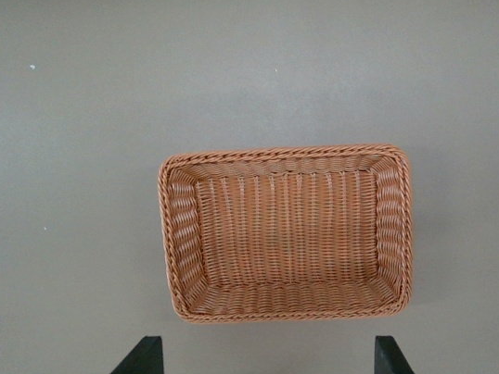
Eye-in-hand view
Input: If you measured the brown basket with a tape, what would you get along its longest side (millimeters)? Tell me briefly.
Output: Maybe 338 millimetres.
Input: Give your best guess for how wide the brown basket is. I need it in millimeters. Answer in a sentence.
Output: I'd put it at 236 millimetres.
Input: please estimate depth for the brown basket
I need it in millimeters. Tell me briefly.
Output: 552 millimetres.
